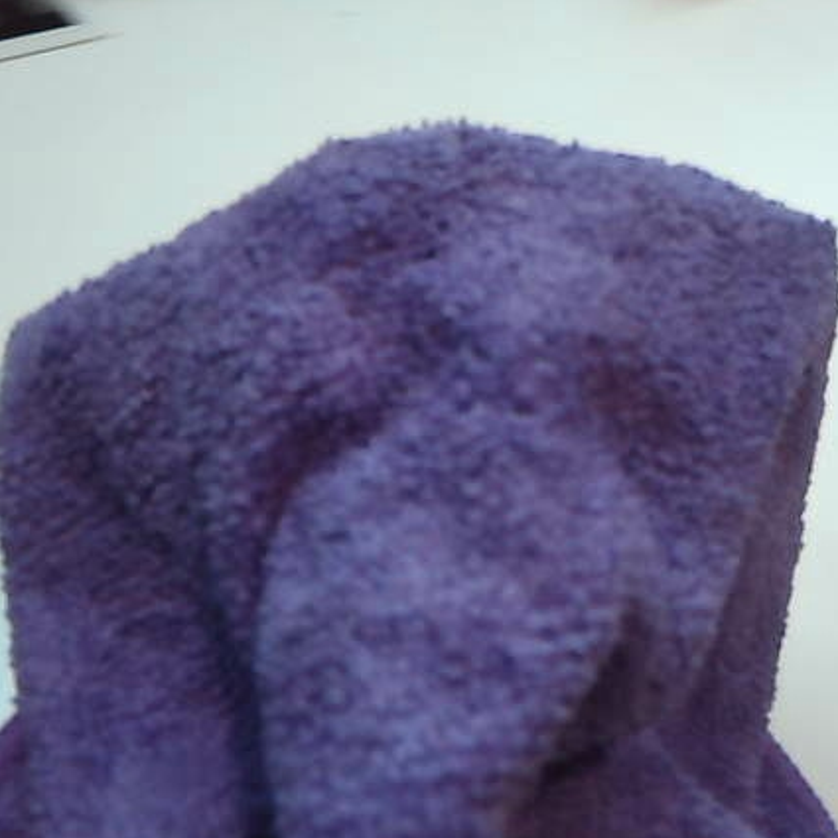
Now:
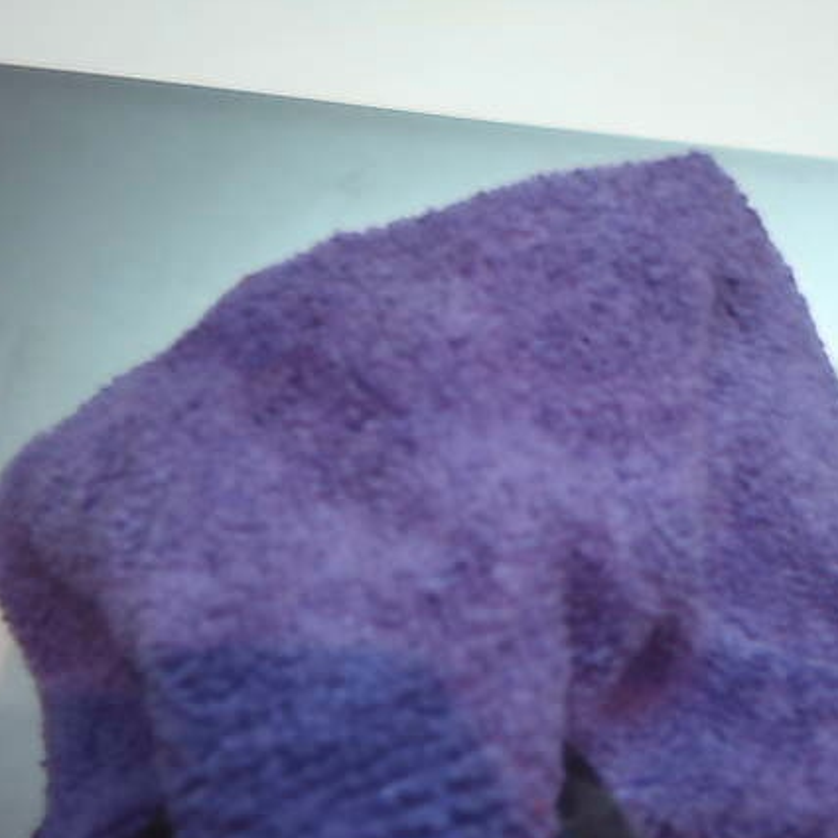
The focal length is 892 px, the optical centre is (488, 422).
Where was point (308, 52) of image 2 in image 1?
out of view
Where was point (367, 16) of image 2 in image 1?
out of view
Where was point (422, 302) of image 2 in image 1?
moved
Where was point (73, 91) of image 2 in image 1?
out of view
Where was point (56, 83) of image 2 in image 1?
out of view
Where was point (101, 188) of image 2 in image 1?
out of view
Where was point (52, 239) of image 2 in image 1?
out of view
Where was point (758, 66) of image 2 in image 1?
out of view
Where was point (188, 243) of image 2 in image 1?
out of view
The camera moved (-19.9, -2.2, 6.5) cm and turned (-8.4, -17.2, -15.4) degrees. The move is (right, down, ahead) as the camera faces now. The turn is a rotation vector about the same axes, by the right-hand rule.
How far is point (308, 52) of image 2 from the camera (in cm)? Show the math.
Match in image 1: out of view, so can't triangulate
Estimated depth ≈ 26.8 cm
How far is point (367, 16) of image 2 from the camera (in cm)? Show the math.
Match in image 1: out of view, so can't triangulate
Estimated depth ≈ 27.8 cm
